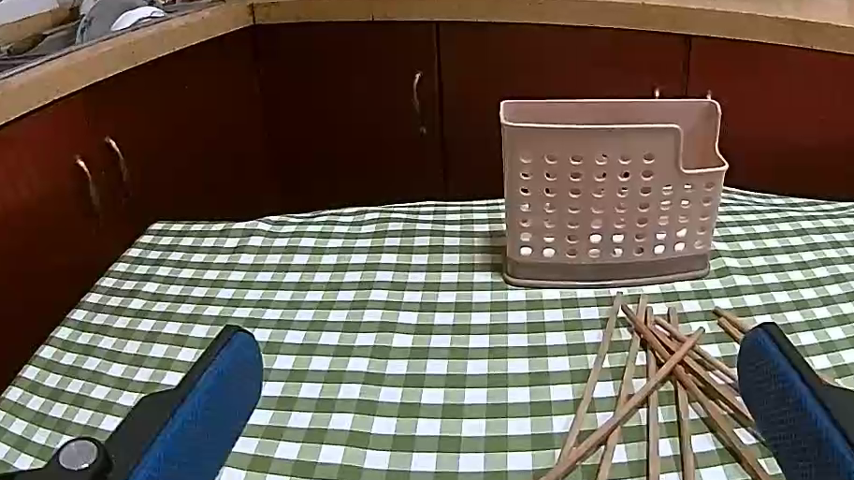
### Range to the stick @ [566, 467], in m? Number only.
0.303

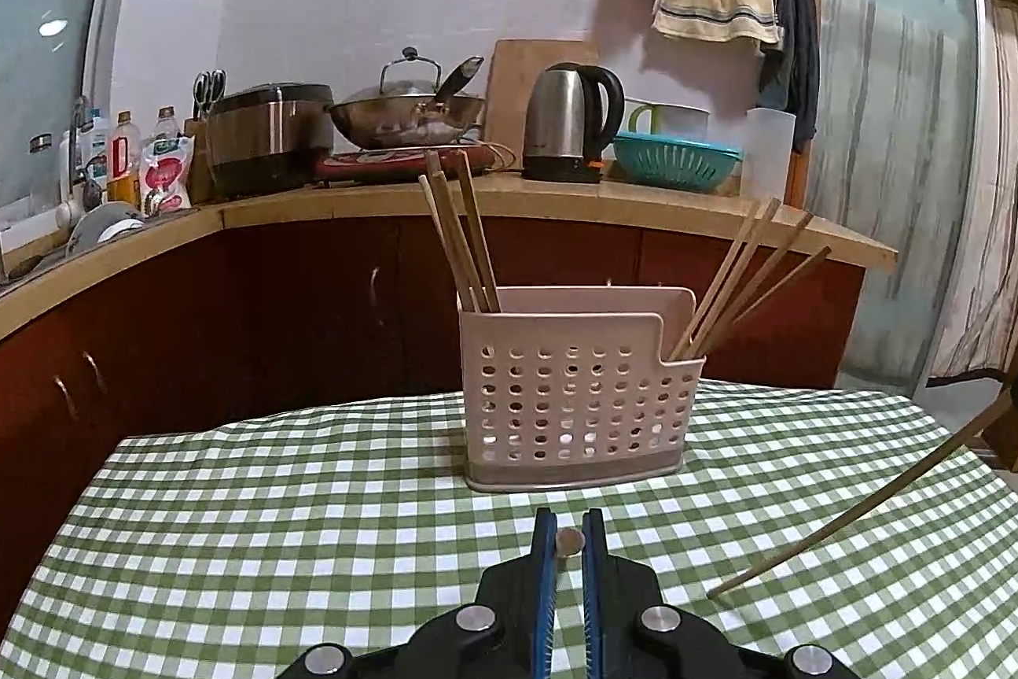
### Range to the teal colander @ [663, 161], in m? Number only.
0.847

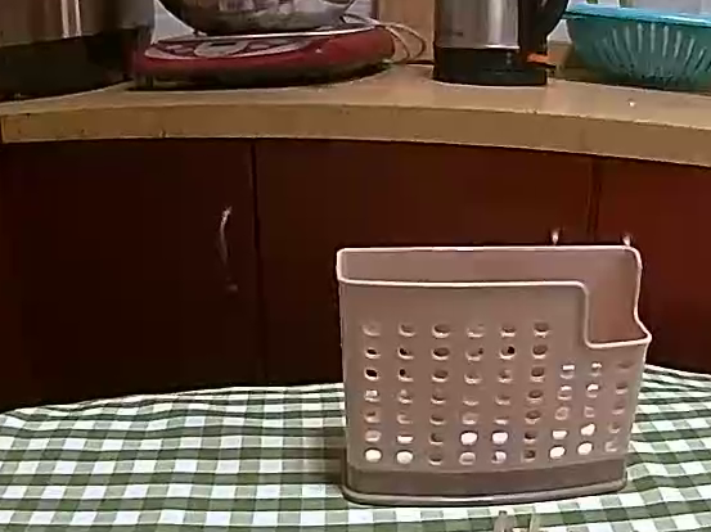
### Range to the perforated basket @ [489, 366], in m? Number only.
0.441

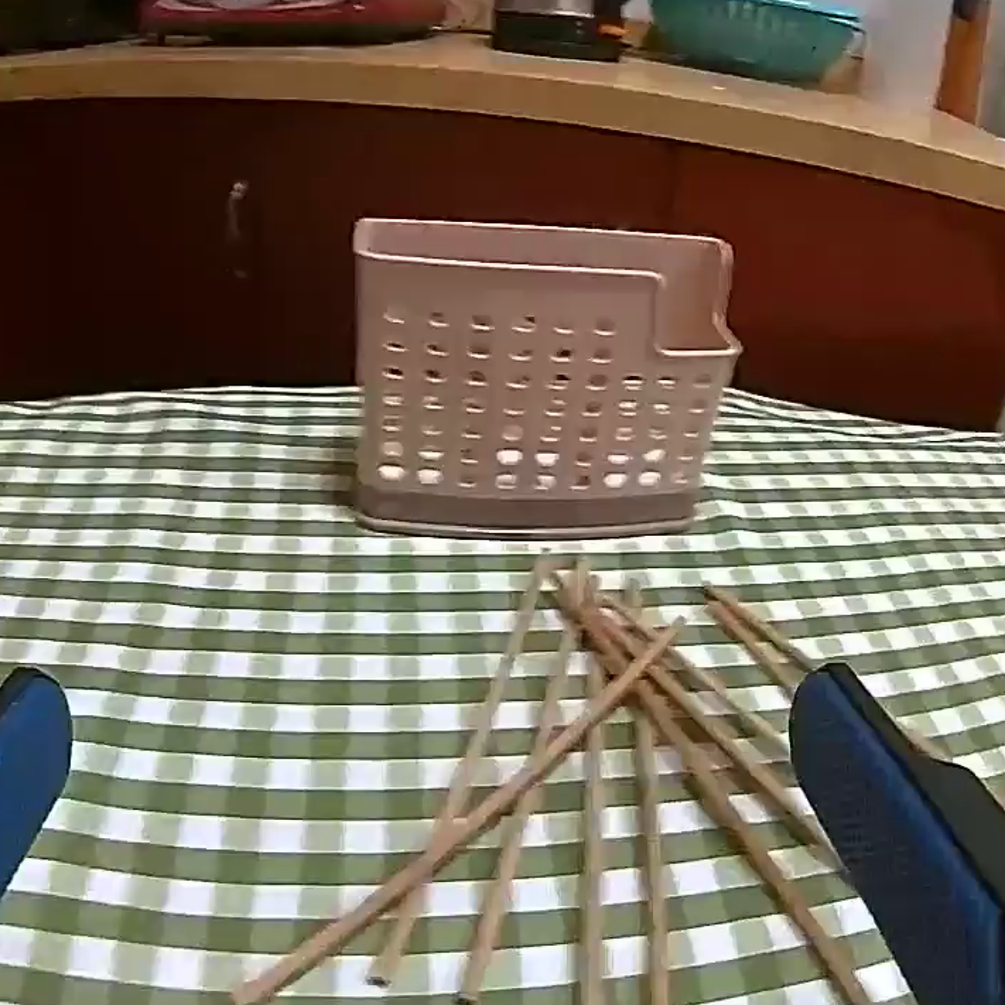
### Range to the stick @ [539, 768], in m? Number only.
0.305

